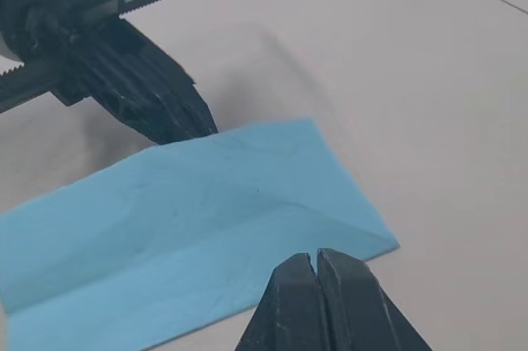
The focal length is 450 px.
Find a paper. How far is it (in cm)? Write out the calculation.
Location: (163, 244)
Endpoints: (3, 306), (343, 170)
Apparent size = √((343 - 3)² + (306 - 170)²) = 366 px
Actual size ≈ 14.6 cm
Distance = focal length · actual size / apparent size = 450 · 14.6 / 366 = 18.0 cm
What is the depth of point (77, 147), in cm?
23.2
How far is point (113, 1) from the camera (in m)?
0.18
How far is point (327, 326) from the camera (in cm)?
7.0
